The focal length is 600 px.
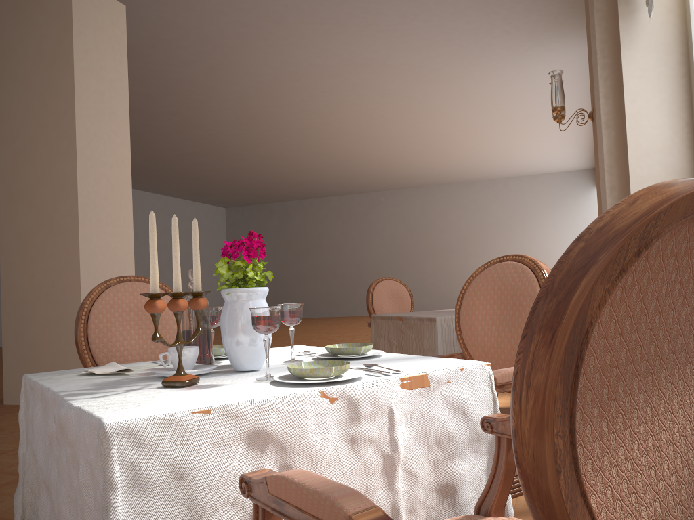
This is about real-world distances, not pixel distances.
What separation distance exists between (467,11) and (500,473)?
270 inches

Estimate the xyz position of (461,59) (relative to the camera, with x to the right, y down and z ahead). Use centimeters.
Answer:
(160, -291, 843)

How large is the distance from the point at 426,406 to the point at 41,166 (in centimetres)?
495

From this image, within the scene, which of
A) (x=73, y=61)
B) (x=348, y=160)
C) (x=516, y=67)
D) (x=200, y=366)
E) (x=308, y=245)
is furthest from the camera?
(x=308, y=245)

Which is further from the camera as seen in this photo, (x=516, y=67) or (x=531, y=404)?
(x=516, y=67)

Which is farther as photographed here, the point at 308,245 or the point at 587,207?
the point at 308,245

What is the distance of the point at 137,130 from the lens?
36.5 ft

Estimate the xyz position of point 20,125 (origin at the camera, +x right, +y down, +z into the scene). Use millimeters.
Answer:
(-2822, -1227, 5196)

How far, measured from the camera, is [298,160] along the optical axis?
46.9ft

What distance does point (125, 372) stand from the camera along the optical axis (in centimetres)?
131

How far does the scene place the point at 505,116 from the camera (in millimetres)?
11417

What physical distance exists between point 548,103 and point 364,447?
35.3 feet

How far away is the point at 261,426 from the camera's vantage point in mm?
930

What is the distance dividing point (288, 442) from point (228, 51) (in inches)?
299

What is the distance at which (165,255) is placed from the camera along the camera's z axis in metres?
18.1

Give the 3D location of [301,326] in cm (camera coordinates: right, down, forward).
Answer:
(-115, 149, 1506)

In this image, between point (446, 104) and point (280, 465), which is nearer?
point (280, 465)

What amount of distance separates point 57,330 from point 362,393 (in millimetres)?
4661

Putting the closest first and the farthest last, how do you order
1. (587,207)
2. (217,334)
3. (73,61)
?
(73,61), (217,334), (587,207)

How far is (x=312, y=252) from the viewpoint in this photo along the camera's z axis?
66.3 ft

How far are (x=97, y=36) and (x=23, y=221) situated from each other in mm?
1743

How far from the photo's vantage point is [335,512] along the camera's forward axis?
62 centimetres

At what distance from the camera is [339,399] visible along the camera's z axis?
40.4 inches
